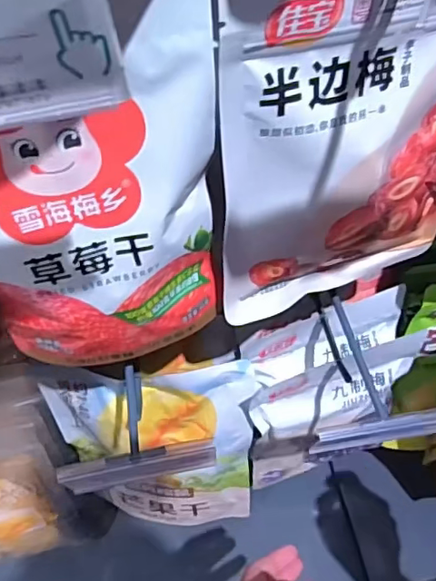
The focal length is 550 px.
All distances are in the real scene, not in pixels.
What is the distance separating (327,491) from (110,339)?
44.5 centimetres

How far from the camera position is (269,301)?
0.37 metres

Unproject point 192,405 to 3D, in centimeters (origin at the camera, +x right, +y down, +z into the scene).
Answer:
(-2.3, 10.0, 46.9)

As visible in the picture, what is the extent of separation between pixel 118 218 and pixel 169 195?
2.7 centimetres

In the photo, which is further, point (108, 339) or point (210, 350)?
point (210, 350)

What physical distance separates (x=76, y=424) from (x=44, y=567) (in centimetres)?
21.5

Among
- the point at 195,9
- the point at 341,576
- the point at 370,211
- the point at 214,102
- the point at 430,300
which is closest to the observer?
the point at 195,9

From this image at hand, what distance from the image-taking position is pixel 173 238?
28.6 cm

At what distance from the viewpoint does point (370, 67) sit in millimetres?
257

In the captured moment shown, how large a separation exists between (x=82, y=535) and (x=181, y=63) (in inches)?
22.03

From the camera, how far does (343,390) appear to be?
1.613ft

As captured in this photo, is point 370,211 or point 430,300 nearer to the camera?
point 370,211

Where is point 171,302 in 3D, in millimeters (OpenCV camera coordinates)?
(-28, 8, 330)

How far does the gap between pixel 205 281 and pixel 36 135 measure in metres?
0.14

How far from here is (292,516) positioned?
2.122 ft

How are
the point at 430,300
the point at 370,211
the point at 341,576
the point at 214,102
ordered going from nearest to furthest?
the point at 214,102 < the point at 370,211 < the point at 430,300 < the point at 341,576

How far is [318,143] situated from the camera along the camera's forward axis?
10.56 inches

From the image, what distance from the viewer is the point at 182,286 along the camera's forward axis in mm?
331

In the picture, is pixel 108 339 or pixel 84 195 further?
pixel 108 339

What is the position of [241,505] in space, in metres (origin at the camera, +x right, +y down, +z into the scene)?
(0.025, 0.239, 0.594)

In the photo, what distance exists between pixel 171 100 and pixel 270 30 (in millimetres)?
48

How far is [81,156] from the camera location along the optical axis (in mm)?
243

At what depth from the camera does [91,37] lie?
0.418 feet
